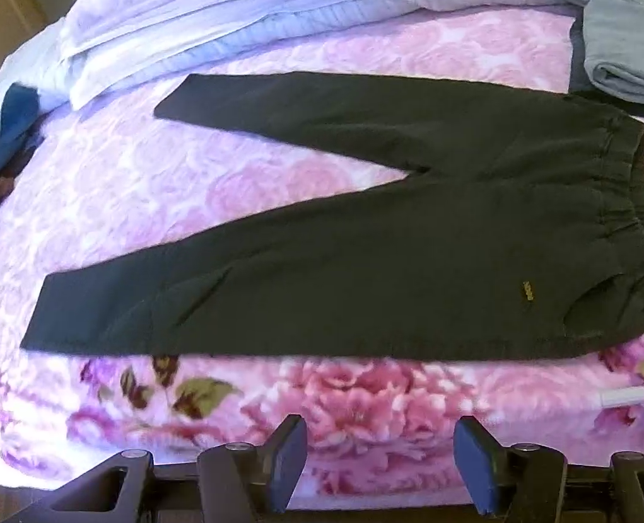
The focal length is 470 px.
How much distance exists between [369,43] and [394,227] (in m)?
0.502

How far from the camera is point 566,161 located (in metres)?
0.541

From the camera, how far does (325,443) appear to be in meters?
0.450

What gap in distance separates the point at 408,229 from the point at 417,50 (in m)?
0.459

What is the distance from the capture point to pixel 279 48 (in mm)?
925

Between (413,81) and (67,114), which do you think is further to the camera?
(67,114)

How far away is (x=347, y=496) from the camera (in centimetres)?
55.9

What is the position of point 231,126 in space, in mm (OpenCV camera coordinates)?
(-160, -234, 786)

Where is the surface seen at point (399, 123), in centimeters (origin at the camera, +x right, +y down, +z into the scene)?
(10.9, -20.5, 66.8)

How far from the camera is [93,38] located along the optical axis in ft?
2.988

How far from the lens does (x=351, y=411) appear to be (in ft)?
1.464

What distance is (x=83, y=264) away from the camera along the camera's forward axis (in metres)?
0.692

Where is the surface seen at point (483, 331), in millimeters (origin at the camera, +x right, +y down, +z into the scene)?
(161, 69, 448)

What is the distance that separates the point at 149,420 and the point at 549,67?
818 millimetres

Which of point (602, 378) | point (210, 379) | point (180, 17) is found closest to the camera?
point (602, 378)

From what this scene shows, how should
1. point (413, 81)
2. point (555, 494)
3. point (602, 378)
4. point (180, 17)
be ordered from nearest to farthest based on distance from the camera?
point (555, 494) → point (602, 378) → point (413, 81) → point (180, 17)

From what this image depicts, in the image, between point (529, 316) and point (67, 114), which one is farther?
point (67, 114)

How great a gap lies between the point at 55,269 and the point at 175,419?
1.296 ft

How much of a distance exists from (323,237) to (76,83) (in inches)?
33.71

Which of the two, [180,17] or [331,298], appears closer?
[331,298]

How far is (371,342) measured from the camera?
474mm

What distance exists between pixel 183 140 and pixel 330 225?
404mm

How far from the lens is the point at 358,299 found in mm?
502
